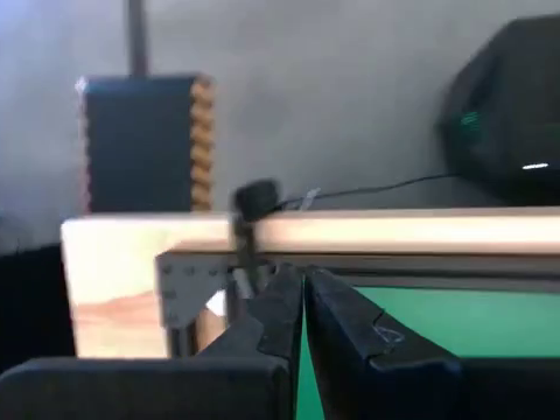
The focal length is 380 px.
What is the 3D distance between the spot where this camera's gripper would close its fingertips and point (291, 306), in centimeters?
3.3

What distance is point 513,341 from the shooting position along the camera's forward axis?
0.873 ft

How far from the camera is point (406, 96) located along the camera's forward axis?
837 mm

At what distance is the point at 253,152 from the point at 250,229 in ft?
2.204

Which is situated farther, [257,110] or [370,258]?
[257,110]

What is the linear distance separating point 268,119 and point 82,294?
2.120 feet

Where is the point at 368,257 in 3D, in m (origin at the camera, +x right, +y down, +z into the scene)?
(0.063, 0.034, 0.272)

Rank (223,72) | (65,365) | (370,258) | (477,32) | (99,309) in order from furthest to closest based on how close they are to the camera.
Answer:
(223,72)
(477,32)
(99,309)
(370,258)
(65,365)

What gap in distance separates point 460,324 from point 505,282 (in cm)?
4.3

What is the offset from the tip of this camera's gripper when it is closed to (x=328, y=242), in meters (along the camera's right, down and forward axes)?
(0.030, 0.004, 0.177)

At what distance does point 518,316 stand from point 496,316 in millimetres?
14

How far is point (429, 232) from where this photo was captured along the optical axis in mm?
266

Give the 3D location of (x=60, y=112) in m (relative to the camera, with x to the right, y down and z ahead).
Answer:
(-0.573, -0.253, 0.960)

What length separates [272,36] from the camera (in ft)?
2.889

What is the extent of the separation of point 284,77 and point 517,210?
718 millimetres

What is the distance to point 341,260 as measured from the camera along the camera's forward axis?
275mm

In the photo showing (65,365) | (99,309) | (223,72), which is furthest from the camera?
(223,72)

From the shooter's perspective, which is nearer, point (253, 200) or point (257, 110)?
point (253, 200)

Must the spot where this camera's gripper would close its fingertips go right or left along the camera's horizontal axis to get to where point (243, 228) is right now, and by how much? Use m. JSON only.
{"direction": "left", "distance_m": 0.033}

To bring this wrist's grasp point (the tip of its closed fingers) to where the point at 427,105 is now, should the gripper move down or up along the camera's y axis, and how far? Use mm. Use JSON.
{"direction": "up", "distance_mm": 246}

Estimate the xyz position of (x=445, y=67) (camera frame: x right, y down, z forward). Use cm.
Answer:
(35.0, -30.4, 81.3)

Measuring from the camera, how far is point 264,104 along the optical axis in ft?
2.968

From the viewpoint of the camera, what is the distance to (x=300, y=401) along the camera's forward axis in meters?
0.313

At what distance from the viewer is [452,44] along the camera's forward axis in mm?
804

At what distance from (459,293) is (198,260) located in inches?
7.63

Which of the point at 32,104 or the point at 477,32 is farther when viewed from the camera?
the point at 32,104

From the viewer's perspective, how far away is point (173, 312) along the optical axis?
30.5 cm
